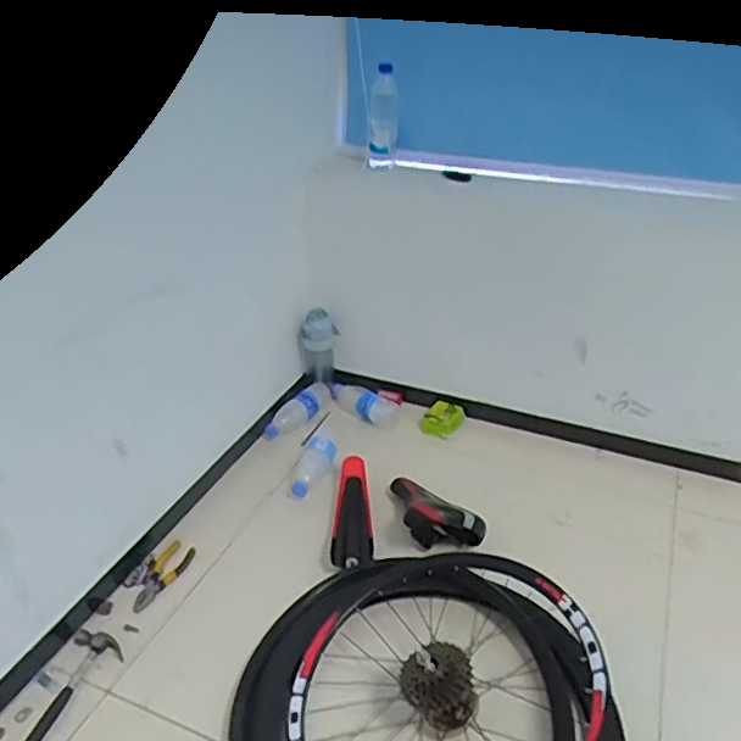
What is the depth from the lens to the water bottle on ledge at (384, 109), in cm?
145.0
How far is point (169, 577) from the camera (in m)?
1.245
